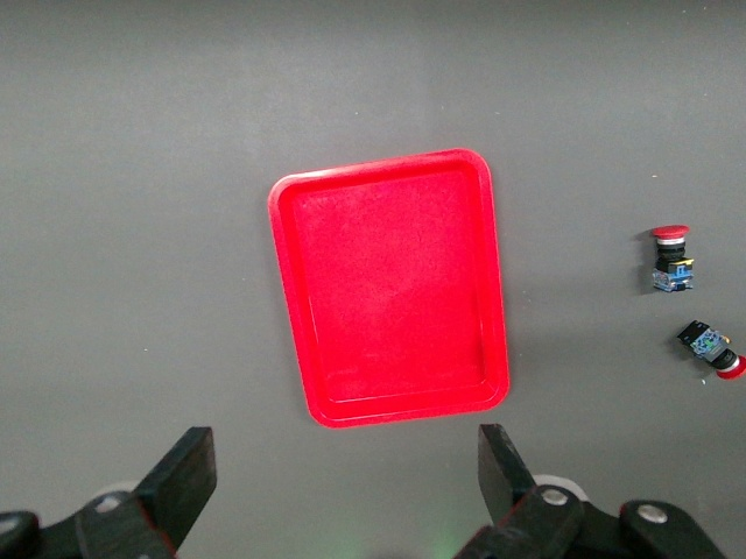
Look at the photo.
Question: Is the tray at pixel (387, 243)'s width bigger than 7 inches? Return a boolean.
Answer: true

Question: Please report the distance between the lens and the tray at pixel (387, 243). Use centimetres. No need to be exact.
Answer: 57

